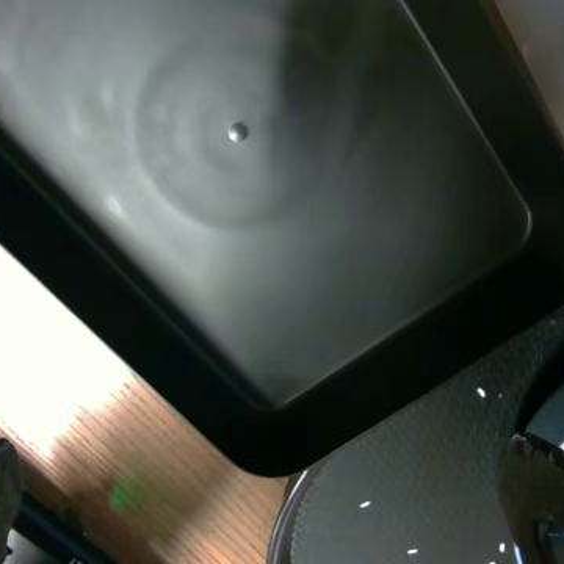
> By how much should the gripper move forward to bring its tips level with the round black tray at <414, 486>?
14.3 centimeters
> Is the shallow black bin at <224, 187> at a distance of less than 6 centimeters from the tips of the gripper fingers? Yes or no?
no
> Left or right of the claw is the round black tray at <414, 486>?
right
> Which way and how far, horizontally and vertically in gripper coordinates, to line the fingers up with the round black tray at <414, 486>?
right: 9.0 centimeters; down: 16.4 centimeters
